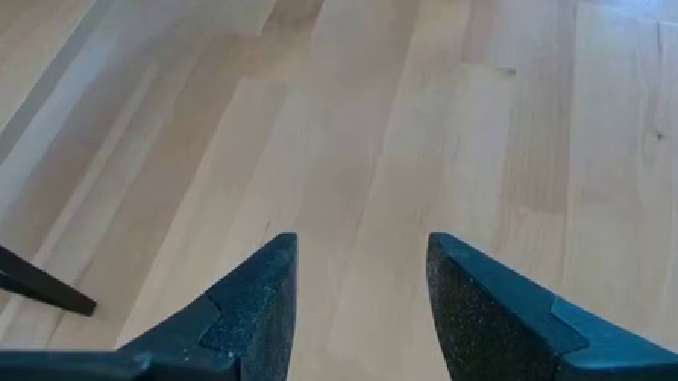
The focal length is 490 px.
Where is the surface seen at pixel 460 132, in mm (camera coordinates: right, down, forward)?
(99, -48, 408)

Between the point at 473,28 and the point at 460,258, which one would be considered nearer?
the point at 460,258

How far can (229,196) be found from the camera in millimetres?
390

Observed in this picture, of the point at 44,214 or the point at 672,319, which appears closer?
the point at 672,319

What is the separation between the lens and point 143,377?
0.114ft

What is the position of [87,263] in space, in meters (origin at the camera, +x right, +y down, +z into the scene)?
(-0.193, 0.056, 0.368)

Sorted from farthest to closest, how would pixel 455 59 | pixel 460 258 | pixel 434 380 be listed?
pixel 455 59, pixel 434 380, pixel 460 258

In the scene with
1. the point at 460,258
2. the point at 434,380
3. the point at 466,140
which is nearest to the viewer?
the point at 460,258

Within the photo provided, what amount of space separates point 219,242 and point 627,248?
0.967 feet

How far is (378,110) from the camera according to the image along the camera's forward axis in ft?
1.385

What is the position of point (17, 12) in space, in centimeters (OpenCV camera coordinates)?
(-19.7, -10.9, 28.4)

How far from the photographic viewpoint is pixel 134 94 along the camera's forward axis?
1.453ft

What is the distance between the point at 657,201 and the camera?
372 millimetres

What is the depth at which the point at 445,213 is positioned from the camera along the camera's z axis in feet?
1.231

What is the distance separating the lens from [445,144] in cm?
40.3

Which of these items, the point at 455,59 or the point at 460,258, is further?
the point at 455,59

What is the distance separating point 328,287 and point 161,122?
21.2 centimetres

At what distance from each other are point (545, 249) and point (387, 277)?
11.4 centimetres

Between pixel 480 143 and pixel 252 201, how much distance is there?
189 millimetres

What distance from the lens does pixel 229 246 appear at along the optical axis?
0.370 meters

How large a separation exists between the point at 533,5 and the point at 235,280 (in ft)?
1.579

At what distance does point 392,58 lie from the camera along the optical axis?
448mm

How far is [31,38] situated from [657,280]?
1.409ft
